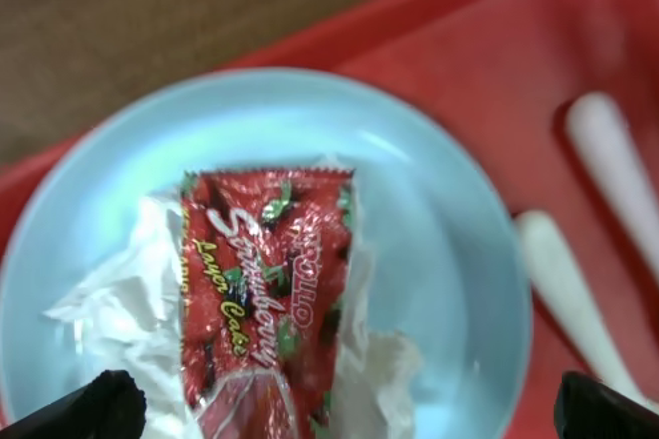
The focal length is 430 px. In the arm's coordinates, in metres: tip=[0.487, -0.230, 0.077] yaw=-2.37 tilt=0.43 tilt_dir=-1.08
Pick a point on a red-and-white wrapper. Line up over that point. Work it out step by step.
Red-and-white wrapper: at (261, 306)
Going straight down, the gripper lands at: (329, 341)
Error right in the picture ≈ -0.021 m
Error up in the picture ≈ 0.011 m
Picture right, in the arm's axes = (cos(yaw), sin(yaw)) = (cos(-2.37), sin(-2.37)) = (-0.717, -0.697)
Picture up, in the arm's axes = (-sin(yaw), cos(yaw)) = (0.697, -0.717)
Move = error right * picture right + error up * picture up = -0.021 * (-0.717, -0.697) + 0.011 * (0.697, -0.717) = (0.023, 0.007) m
Target = tip + move = (0.487, -0.230) + (0.023, 0.007) = (0.510, -0.223) m
Length of the move = sqrt(0.023^2 + 0.007^2) = 0.024 m
Lined up before the move (within 0.02 m)? 0.024 >= 0.02, so no
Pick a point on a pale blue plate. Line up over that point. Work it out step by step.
Pale blue plate: at (441, 228)
Going straight down, the gripper lands at: (329, 341)
Error right in the picture ≈ 0.046 m
Error up in the picture ≈ 0.036 m
Picture right, in the arm's axes = (cos(yaw), sin(yaw)) = (cos(-2.37), sin(-2.37)) = (-0.717, -0.697)
Picture up, in the arm's axes = (-sin(yaw), cos(yaw)) = (0.697, -0.717)
Move = error right * picture right + error up * picture up = 0.046 * (-0.717, -0.697) + 0.036 * (0.697, -0.717) = (-0.008, -0.058) m
Target = tip + move = (0.487, -0.230) + (-0.008, -0.058) = (0.479, -0.288) m
Length of the move = sqrt((-0.008)^2 + (-0.058)^2) = 0.059 m
Lined up before the move (within 0.02 m)? 0.059 >= 0.02, so no
